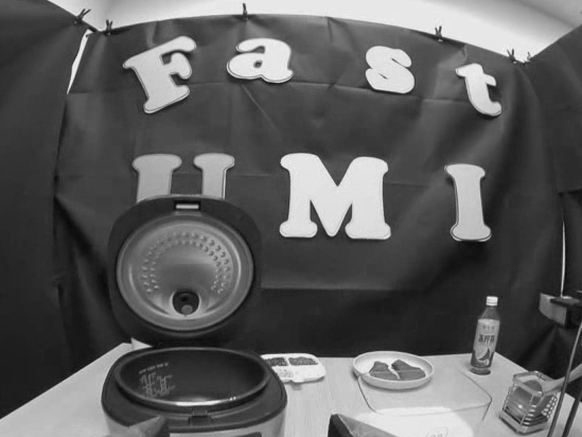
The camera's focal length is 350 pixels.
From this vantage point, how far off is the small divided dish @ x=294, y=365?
I'd say 28.5 in.
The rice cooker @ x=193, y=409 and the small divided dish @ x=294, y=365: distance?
Around 19.5 in.
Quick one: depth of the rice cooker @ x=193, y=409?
Approximately 10.7 in.
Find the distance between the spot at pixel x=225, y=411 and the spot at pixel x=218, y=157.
It comes to 34.3 in.
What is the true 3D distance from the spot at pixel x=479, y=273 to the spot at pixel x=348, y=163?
~23.6 in
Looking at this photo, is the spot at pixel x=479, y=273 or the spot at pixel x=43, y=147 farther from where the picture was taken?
Looks like the spot at pixel x=479, y=273.
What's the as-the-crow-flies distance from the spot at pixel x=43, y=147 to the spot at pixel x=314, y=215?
Best guess: 35.9 in.
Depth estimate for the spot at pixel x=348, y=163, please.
That's 41.7 in.
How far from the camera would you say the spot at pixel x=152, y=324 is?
About 17.2 in.
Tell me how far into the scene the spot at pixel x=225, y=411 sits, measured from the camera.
Roughly 11.2 in.
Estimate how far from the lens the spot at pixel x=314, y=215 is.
Estimated at 40.5 in.
